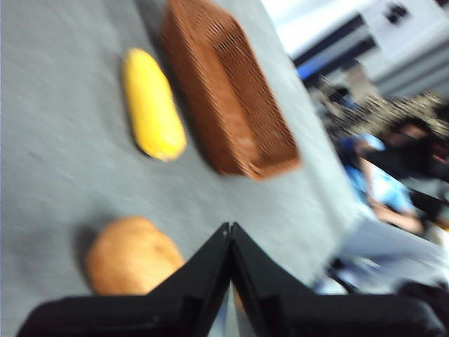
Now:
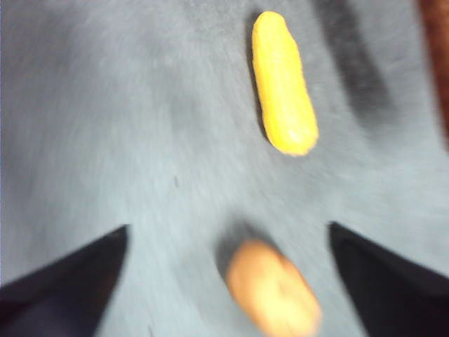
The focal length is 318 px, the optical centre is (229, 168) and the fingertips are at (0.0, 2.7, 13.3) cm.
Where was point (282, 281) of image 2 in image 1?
[158, 243]
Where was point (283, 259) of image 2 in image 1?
[159, 230]
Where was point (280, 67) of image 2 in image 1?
[152, 83]
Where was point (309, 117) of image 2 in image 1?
[176, 125]
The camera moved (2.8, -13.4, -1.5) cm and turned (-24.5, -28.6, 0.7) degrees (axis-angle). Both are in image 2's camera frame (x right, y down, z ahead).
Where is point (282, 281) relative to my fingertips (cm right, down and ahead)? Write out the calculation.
Match in image 1: (158, 243)
Lens distortion: small
Without the rotation = (158, 243) rotated by (24.5, 28.6, -0.7) degrees = (323, 102)
Disparity in y = 102 - 281 = -179 px
Pixels from centre = 102 - 168 = -66 px
Depth = (focal length * move down - pixels from centre * move ahead) / disparity = (318 * (-13.4) - (-66) * (-1.5)) / (-179) = (-4261.2 - 99) / (-179) = -4360.2 / (-179) = 24.4 cm
Right of the camera = (x - centre x) * depth / focal length = (282 - 229) * 24.4 / 318 = 4.1 cm
Down from the camera = (y - centre y) * depth / focal length = (281 - 168) * 24.4 / 318 = 8.7 cm
Offset = (right, down, depth) - fingertips = (4.1, 8.7, 24.4) - (0.0, 2.7, 13.3) = (4.1, 6.0, 11.1) cm
Would the fingertips close on that exact spot? no
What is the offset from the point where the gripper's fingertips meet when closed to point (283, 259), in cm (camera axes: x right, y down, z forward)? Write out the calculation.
Match in image 1: (159, 230)
Lens distortion: small
Without the rotation = (159, 230) rotated by (24.5, 28.6, -0.7) degrees = (324, 89)
Disparity in y = 89 - 259 = -170 px
Pixels from centre = 89 - 168 = -79 px
Depth = (focal length * move down - pixels from centre * move ahead) / disparity = (318 * (-13.4) - (-79) * (-1.5)) / (-170) = (-4261.2 - 118.5) / (-170) = -4379.7 / (-170) = 25.8 cm
Right of the camera = (x - centre x) * depth / focal length = (283 - 229) * 25.8 / 318 = 4.4 cm
Down from the camera = (y - centre y) * depth / focal length = (259 - 168) * 25.8 / 318 = 7.4 cm
Offset = (right, down, depth) - fingertips = (4.4, 7.4, 25.8) - (0.0, 2.7, 13.3) = (4.4, 4.7, 12.5) cm
Would the fingertips close on that exact spot? no
